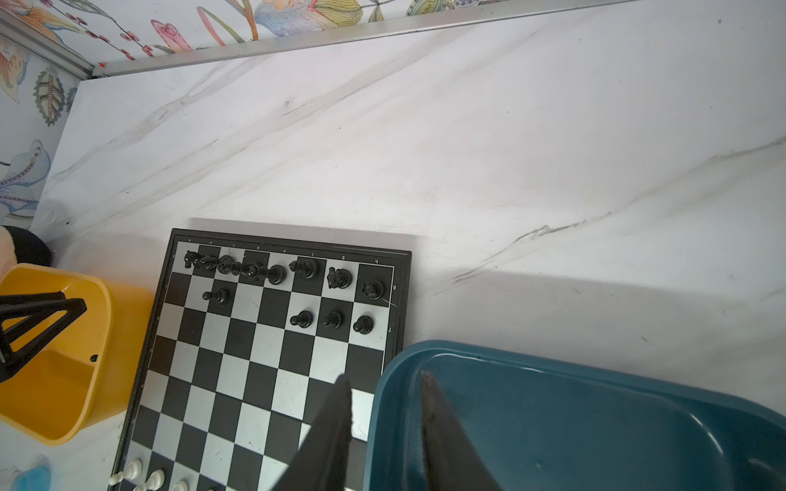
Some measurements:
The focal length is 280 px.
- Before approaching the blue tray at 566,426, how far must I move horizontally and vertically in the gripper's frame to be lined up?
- 0.144 m right, then 0.133 m down.
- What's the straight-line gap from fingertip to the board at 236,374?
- 0.260 m.
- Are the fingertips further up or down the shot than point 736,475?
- Up.
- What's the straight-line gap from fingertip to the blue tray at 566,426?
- 0.206 m.
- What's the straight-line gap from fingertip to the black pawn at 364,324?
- 0.149 m.
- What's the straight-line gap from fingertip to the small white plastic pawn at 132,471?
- 0.382 m.
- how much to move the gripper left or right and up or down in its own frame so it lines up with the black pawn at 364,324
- 0.014 m left, then 0.088 m down.
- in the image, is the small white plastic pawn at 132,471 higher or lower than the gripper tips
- Lower.
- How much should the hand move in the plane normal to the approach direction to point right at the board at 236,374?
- 0.150 m left, then 0.165 m down.
